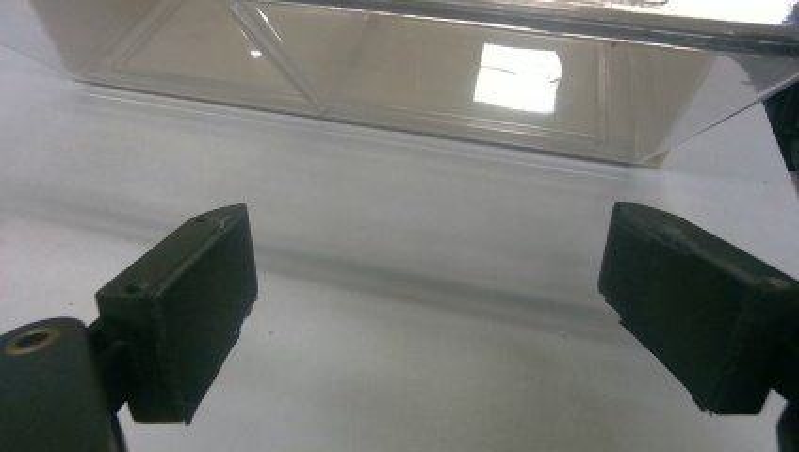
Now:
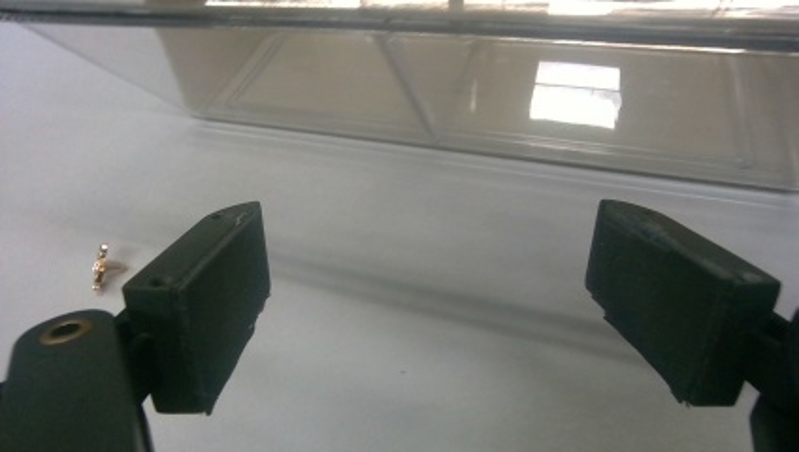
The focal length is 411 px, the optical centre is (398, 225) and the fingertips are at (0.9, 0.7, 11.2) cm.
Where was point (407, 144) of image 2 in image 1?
[295, 114]
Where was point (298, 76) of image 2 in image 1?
[189, 42]
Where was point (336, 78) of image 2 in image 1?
[227, 46]
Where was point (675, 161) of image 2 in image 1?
[542, 136]
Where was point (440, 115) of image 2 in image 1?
[329, 87]
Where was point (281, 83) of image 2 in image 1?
[172, 49]
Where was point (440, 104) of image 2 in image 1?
[329, 76]
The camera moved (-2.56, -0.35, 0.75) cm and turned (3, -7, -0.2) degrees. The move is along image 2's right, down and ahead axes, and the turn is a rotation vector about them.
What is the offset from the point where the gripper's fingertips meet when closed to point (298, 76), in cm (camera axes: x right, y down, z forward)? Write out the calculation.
In image 1: (189, 42)
Lens distortion: small
Corrected for the turn = (189, 42) rotated by (-3, 7, 0.2) degrees = (253, 75)
Disparity in x = 253 - 298 = -45 px
Pixels from centre = 253 - 398 = -145 px
Depth = (focal length × move right - pixels from centre × move ahead) / disparity = (411 × (-2.56) - (-145) × 0.75) / (-45) = (-1052.16 - (-108.75)) / (-45) = -943.41 / (-45) = 21.0 cm
Right of the camera = (x - centre x) × depth / focal length = (298 - 398) × 21.0 / 411 = -5.1 cm
Down from the camera = (y - centre y) × depth / focal length = (76 - 225) × 21.0 / 411 = -7.6 cm
Offset = (right, down, depth) - fingertips = (-5.1, -7.6, 21.0) - (0.9, 0.7, 11.2) = (-6.0, -8.3, 9.8) cm
Between the fingers? no
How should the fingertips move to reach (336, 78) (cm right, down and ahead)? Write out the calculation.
In image 1: (227, 46)
Lens distortion: small
Corrected for the turn = (227, 46) rotated by (-3, 7, 0.2) degrees = (287, 77)
Disparity in x = 287 - 336 = -49 px
Pixels from centre = 287 - 398 = -111 px
Depth = (focal length × move right - pixels from centre × move ahead) / disparity = (411 × (-2.56) - (-111) × 0.75) / (-49) = (-1052.16 - (-83.25)) / (-49) = -968.91 / (-49) = 19.8 cm
Right of the camera = (x - centre x) × depth / focal length = (336 - 398) × 19.8 / 411 = -3.0 cm
Down from the camera = (y - centre y) × depth / focal length = (78 - 225) × 19.8 / 411 = -7.1 cm
Offset = (right, down, depth) - fingertips = (-3.0, -7.1, 19.8) - (0.9, 0.7, 11.2) = (-3.9, -7.8, 8.6) cm
Between the fingers? no
